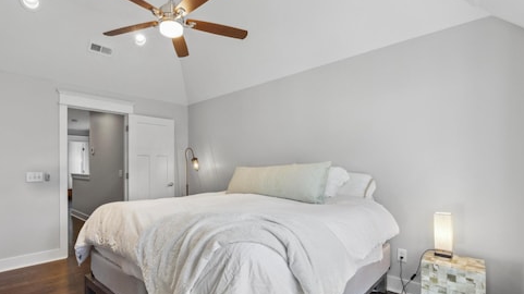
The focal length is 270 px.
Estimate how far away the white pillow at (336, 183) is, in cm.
267.9
